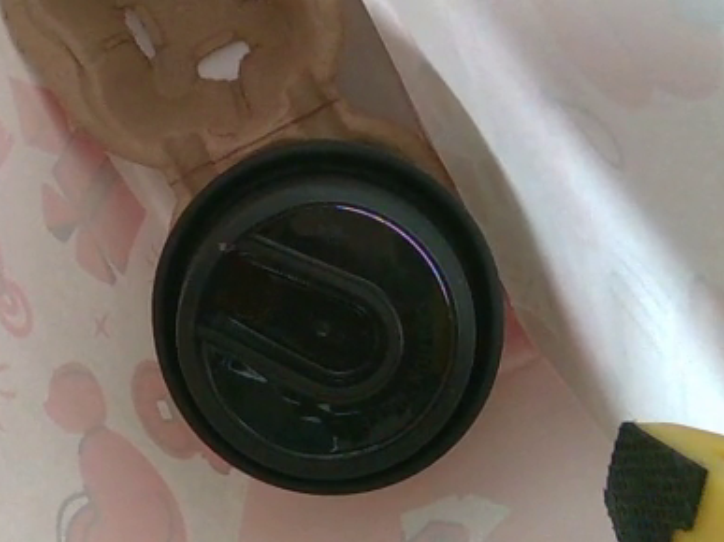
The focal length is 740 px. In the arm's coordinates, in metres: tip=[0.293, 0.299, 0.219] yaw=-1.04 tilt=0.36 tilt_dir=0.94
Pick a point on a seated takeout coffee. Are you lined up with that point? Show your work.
Seated takeout coffee: at (326, 311)
Going straight down, the gripper lands at: (306, 292)
Error right in the picture ≈ 0.004 m
Error up in the picture ≈ -0.005 m
Picture right, in the arm's axes = (cos(yaw), sin(yaw)) = (cos(-1.04), sin(-1.04)) = (0.506, -0.862)
Picture up, in the arm's axes = (-sin(yaw), cos(yaw)) = (0.862, 0.506)
Move = error right × picture right + error up × picture up = 0.004 × (0.506, -0.862) + (-0.005) × (0.862, 0.506) = (-0.002, -0.006) m
Goal = tip + move = (0.293, 0.299) + (-0.002, -0.006) = (0.291, 0.293) m
Distance to move = √((-0.002)² + (-0.006)²) = 0.006 m
Lined up (within 0.02 m)? 0.006 < 0.02, so yes
